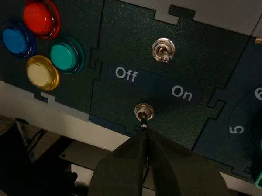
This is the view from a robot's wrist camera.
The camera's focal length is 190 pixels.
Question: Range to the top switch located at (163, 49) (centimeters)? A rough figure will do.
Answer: It's 13 centimeters away.

